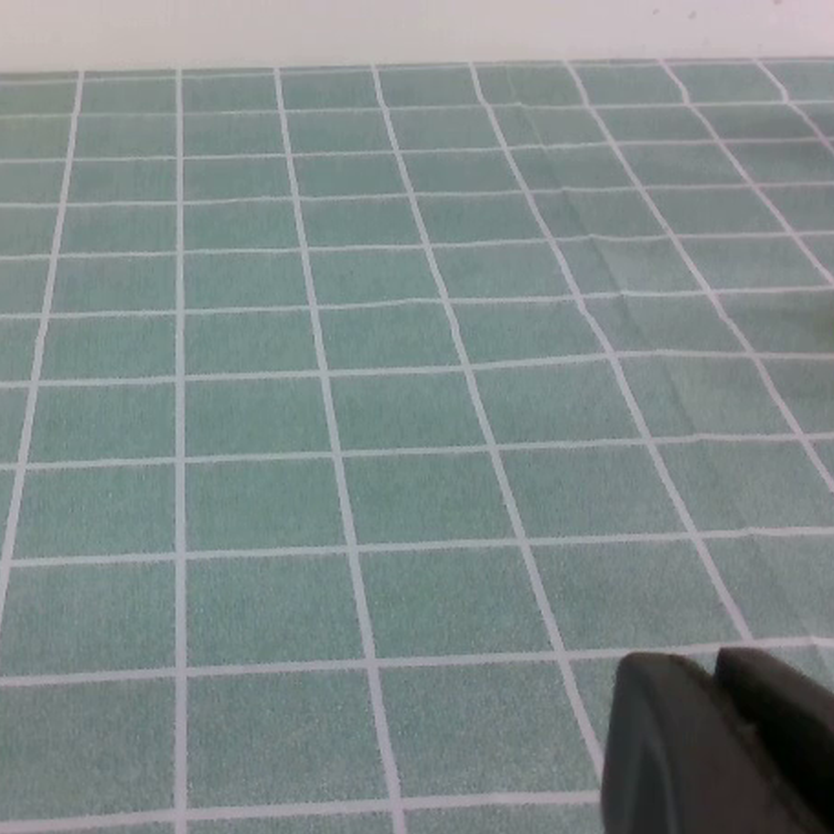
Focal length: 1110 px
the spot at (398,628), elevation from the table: 0.000 meters.
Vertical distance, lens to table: 0.224 meters.
